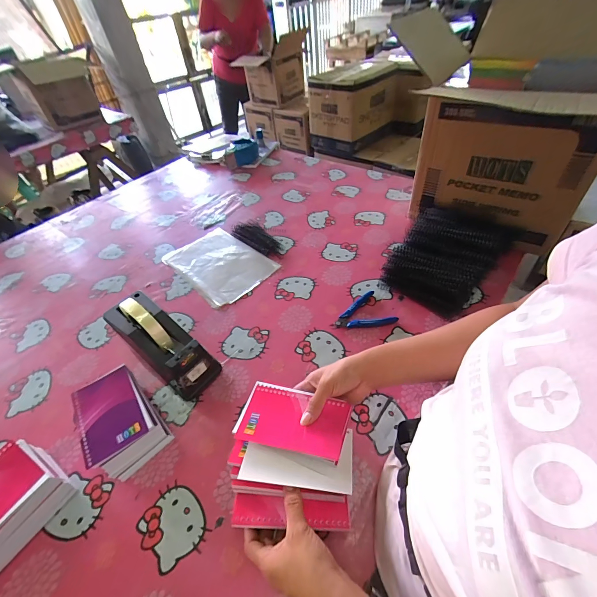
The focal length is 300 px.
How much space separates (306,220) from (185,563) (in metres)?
0.73

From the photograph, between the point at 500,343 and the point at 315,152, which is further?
the point at 315,152

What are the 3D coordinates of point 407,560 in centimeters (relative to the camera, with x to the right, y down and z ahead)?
(10.3, 24.7, 28.6)

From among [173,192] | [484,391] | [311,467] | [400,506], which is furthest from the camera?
[173,192]

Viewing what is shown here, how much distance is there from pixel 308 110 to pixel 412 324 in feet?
6.23

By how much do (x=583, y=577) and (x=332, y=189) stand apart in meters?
0.92

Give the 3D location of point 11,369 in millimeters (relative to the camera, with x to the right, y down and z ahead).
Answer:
(-541, 133, 571)

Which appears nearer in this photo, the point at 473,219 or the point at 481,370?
the point at 481,370

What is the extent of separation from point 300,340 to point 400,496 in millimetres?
294

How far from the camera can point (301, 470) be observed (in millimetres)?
355

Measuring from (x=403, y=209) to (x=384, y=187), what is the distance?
0.14m

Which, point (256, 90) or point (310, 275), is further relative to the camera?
point (256, 90)

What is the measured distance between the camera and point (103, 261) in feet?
2.57

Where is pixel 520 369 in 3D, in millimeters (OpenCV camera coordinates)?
(150, 48, 205)

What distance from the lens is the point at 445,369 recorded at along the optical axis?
38.7 cm

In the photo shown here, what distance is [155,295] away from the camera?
668 millimetres

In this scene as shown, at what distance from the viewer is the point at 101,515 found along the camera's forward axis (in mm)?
398

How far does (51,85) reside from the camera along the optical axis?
148.9cm

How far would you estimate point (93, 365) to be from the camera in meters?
0.56

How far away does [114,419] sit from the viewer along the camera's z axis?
42.2 cm

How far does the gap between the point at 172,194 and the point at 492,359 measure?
105.8 cm

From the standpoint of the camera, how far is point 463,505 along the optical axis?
0.19 m

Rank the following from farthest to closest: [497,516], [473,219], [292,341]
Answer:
1. [473,219]
2. [292,341]
3. [497,516]
